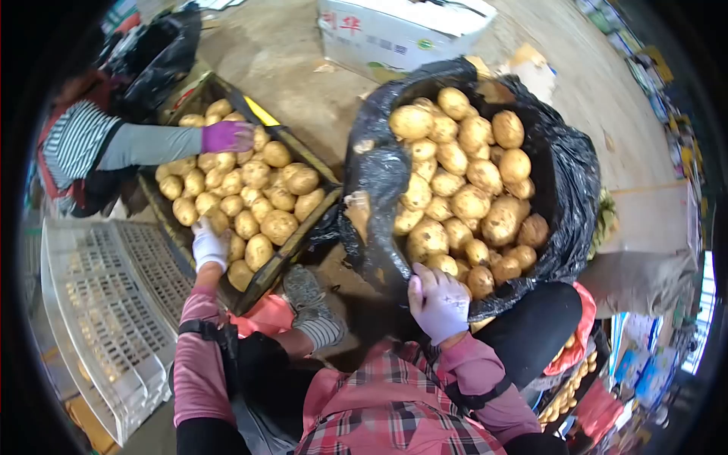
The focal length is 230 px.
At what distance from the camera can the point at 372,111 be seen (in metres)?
0.346

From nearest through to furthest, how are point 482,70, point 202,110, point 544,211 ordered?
point 482,70 < point 544,211 < point 202,110

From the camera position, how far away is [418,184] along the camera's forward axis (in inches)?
18.65

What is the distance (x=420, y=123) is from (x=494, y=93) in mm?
202

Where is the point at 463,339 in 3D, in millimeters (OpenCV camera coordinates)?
(143, 151, 335)

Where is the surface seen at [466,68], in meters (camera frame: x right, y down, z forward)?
(0.179, -0.346, 0.331)

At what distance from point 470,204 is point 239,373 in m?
0.581

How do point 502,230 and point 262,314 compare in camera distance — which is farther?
point 262,314

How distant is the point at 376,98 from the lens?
34.0cm

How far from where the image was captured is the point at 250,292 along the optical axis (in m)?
0.466

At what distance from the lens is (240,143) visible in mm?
462

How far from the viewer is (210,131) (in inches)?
16.04

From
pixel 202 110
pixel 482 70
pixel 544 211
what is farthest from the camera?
pixel 202 110

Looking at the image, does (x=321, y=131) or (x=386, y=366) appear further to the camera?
(x=321, y=131)

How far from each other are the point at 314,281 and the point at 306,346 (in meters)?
0.206

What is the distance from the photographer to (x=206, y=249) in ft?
1.306

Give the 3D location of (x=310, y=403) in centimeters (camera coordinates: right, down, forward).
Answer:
(-12.0, 29.7, 35.1)

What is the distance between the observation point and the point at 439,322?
34.1 centimetres

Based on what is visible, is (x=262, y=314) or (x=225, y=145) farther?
(x=262, y=314)

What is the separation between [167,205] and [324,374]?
0.627m

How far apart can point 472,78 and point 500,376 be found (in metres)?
0.573

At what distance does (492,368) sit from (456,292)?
0.148 m

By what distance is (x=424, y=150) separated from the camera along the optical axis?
1.501ft
